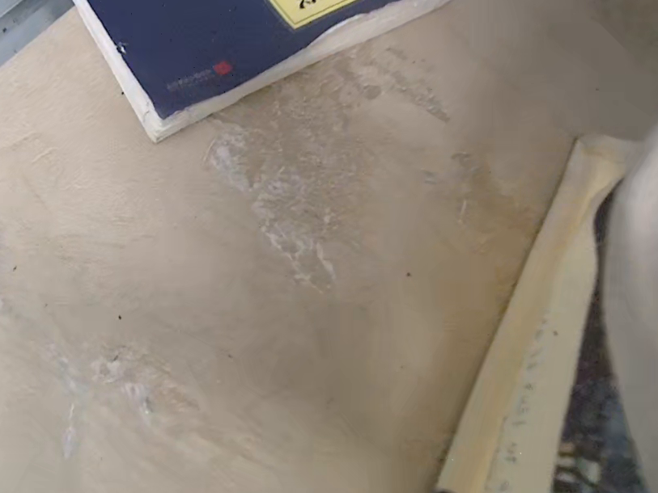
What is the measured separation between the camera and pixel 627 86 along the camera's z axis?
34.9cm

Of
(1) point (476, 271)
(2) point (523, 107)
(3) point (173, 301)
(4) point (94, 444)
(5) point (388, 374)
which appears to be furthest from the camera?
(2) point (523, 107)

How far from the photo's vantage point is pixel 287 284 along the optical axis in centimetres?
22.2

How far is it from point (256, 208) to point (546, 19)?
0.690ft

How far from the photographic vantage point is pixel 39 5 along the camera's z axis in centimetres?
23.1

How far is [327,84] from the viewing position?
0.262m

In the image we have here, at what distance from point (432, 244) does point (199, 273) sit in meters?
0.106

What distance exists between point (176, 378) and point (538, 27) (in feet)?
0.884

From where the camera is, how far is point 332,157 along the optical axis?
0.250 m

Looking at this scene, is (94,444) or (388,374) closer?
(94,444)

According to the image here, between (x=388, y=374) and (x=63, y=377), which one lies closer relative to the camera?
(x=63, y=377)

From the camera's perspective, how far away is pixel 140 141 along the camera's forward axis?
0.212 metres

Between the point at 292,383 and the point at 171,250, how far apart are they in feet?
0.215

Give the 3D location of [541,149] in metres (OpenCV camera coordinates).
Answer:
(0.097, -0.046, 0.306)

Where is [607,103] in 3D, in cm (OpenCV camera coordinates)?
(13.7, -7.2, 33.7)

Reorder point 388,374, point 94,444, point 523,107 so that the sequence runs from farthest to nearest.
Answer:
point 523,107
point 388,374
point 94,444

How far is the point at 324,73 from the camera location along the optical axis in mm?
263

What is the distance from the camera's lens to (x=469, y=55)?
307 millimetres

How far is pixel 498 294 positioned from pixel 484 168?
2.25 inches

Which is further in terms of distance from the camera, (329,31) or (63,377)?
(329,31)

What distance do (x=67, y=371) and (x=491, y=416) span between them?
0.543 feet

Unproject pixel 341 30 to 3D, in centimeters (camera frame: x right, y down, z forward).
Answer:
(0.3, -9.3, 25.6)

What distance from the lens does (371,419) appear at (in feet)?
0.729
